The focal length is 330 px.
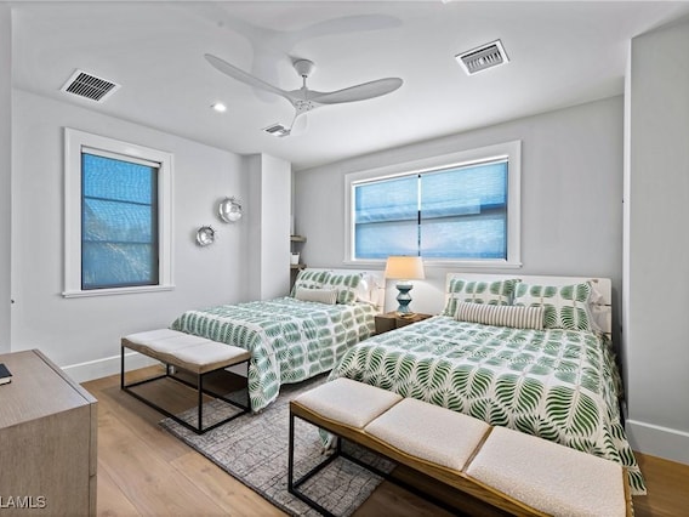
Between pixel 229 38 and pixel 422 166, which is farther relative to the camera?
pixel 422 166

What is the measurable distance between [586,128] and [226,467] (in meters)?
3.90

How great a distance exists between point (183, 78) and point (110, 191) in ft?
5.37

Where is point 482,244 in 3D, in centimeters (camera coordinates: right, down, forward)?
(153, -15, 359)

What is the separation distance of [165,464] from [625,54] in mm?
3995

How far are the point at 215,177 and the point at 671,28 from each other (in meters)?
4.37

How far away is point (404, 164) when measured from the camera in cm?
409

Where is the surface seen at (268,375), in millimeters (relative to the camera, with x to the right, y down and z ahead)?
(-612, 953, 2671)

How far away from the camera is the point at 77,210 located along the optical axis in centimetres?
315

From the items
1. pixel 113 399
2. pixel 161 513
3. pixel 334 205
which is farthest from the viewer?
pixel 334 205

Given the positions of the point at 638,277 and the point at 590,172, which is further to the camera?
the point at 590,172

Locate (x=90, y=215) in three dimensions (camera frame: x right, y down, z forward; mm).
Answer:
(-2530, -429, 3312)

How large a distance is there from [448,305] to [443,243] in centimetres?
90

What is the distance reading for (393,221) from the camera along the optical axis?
14.1ft

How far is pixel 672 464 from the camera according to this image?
75.2 inches

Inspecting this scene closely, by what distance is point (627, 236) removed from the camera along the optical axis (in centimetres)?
215

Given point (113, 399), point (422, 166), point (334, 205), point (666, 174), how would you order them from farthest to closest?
point (334, 205) > point (422, 166) > point (113, 399) > point (666, 174)

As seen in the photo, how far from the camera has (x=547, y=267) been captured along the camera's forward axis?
3.14 m

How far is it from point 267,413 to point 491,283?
7.66ft

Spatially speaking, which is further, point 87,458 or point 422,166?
point 422,166

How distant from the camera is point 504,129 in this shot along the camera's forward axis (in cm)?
337

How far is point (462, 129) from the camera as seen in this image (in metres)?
3.51

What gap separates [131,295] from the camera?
3541 mm
